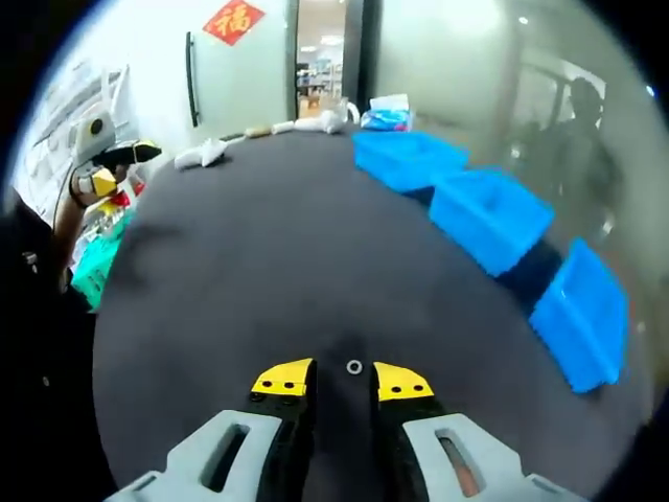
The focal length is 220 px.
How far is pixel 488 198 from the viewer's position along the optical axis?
0.908 ft

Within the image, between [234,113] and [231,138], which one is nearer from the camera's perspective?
[231,138]

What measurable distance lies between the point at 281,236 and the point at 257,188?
118 mm

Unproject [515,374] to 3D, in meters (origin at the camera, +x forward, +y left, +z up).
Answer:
(0.116, -0.133, -0.092)

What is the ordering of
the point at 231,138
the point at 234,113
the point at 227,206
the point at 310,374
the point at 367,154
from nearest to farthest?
the point at 310,374
the point at 227,206
the point at 367,154
the point at 231,138
the point at 234,113

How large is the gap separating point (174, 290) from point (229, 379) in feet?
0.35

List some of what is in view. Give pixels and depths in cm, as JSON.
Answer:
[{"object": "washer", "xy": [354, 367], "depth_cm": 13.0}]

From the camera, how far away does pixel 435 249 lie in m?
0.21

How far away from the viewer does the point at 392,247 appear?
0.21 m

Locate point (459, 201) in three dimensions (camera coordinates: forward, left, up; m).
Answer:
(0.191, -0.111, 0.055)

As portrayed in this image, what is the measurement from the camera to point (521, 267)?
19.7 cm

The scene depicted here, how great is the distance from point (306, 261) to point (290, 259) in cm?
1.5

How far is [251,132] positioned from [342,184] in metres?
0.36

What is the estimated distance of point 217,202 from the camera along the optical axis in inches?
10.16

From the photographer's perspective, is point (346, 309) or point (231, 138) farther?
point (231, 138)

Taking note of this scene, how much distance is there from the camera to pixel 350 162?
1.145ft

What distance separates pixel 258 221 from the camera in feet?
0.75

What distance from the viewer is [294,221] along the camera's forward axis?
0.755 feet
